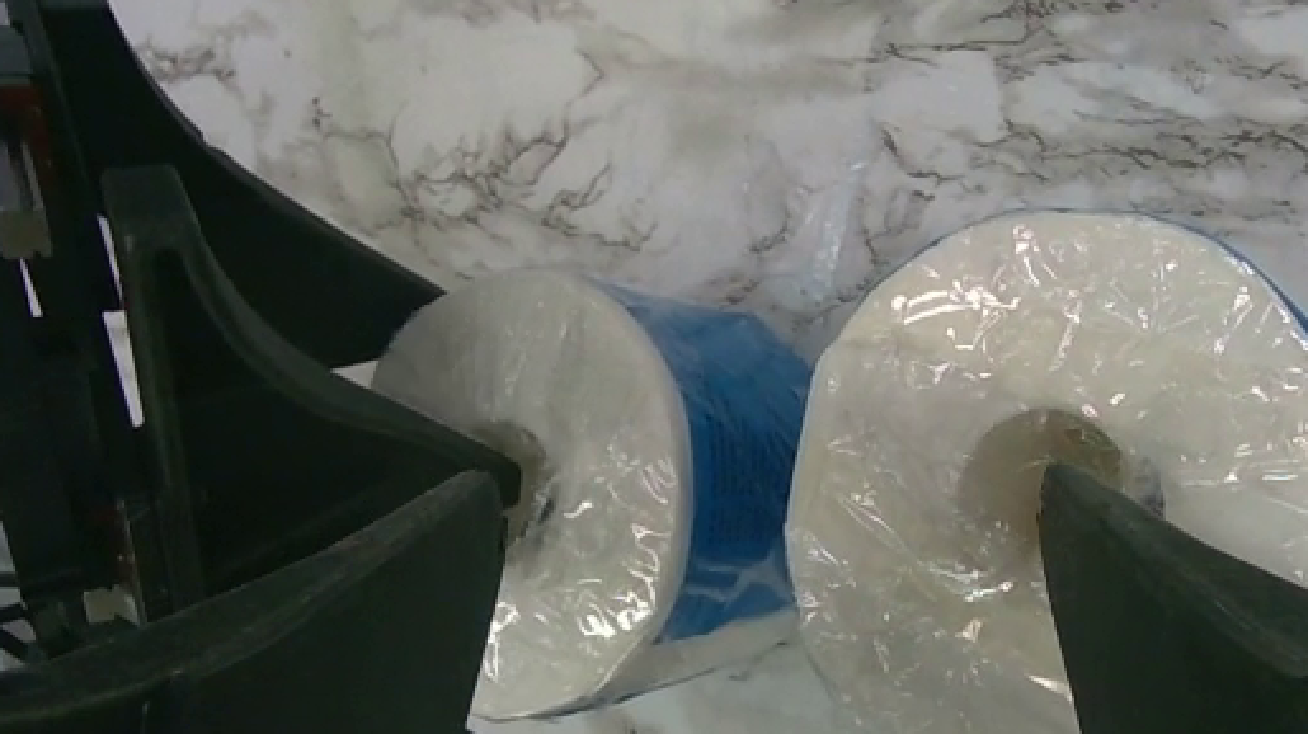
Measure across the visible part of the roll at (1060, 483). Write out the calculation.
True size ≈ 11.2 cm
Edge pixels: (818, 669), (1292, 307)
Size in the image = √((1292 - 818)² + (669 - 307)²) = 596 px
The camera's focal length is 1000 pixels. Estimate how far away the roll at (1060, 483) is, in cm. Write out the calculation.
Distance = focal length × true size / size in the image = 1000 × 11.2 / 596 = 18.8 cm
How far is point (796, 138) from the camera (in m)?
0.333
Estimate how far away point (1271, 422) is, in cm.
16.7
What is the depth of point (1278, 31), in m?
0.270
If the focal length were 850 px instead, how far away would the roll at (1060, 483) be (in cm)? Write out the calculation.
Distance = focal length × true size / size in the image = 850 × 11.2 / 596 = 16.0 cm
